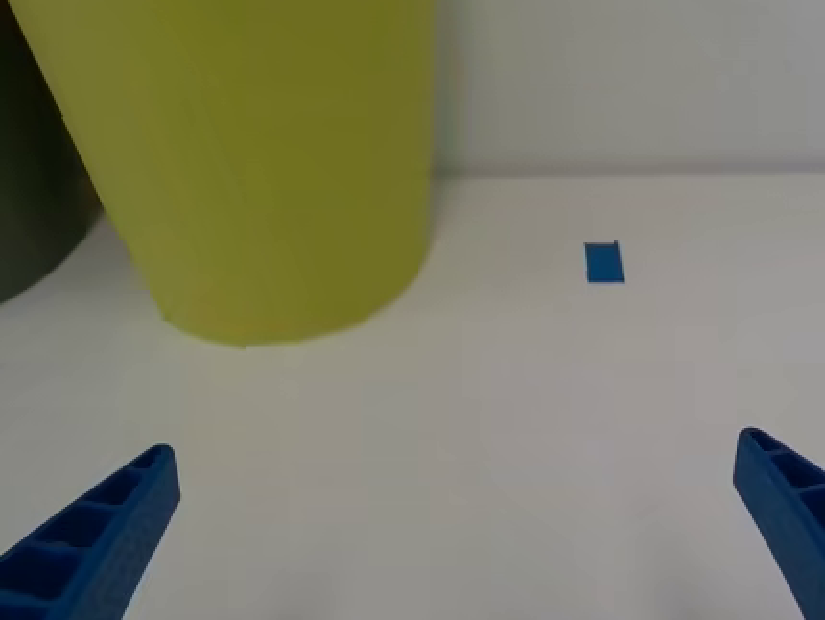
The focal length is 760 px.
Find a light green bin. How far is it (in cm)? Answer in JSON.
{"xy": [250, 58], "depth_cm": 27.3}
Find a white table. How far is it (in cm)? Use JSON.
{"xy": [499, 548], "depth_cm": 25.9}
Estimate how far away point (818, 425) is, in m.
0.301
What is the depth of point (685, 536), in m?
0.260
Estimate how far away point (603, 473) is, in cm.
28.5
